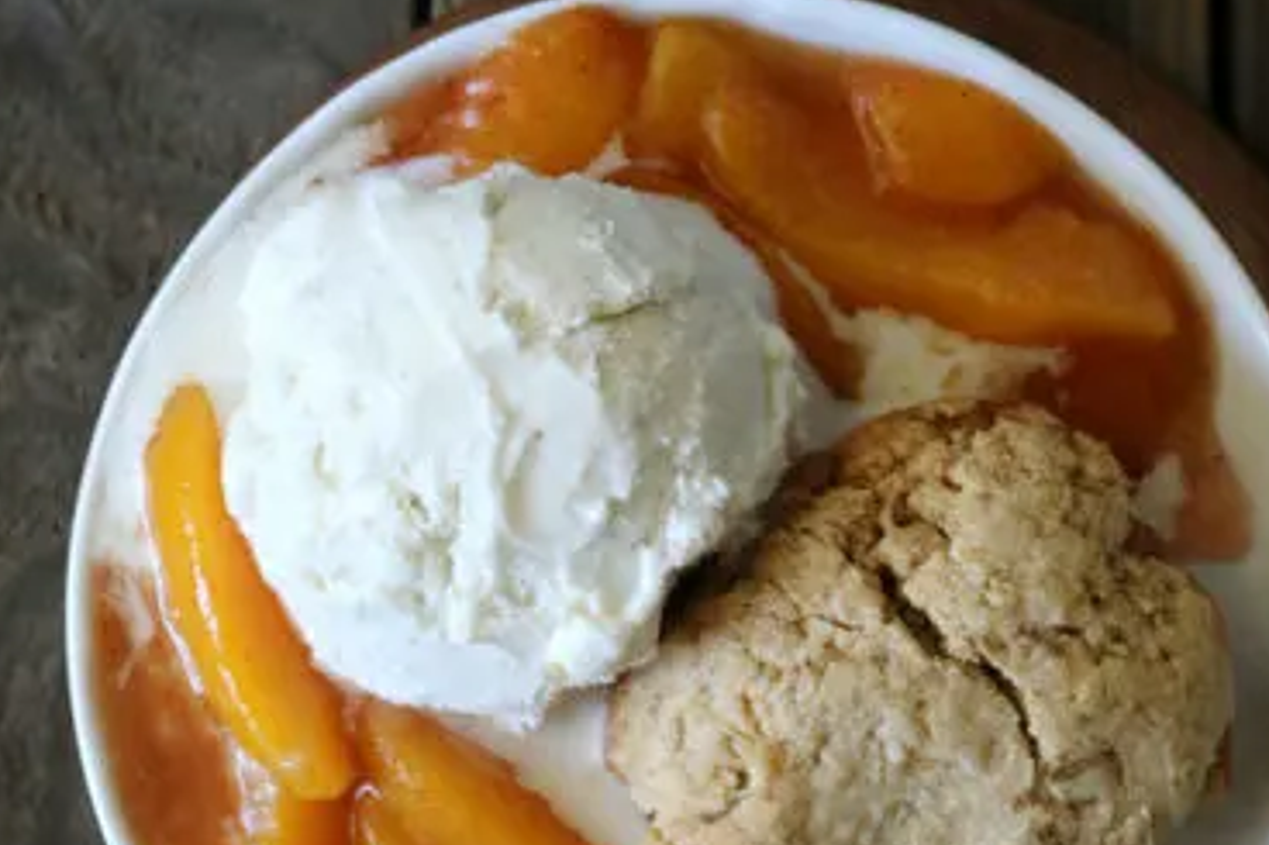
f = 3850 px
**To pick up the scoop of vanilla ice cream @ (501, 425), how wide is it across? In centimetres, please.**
6.3

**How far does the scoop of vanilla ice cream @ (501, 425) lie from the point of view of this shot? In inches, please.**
16.1

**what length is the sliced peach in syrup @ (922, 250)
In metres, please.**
0.055

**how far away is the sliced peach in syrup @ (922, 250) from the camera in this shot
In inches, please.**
16.9

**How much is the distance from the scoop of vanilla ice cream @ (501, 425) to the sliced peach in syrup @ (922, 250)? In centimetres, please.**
5.3

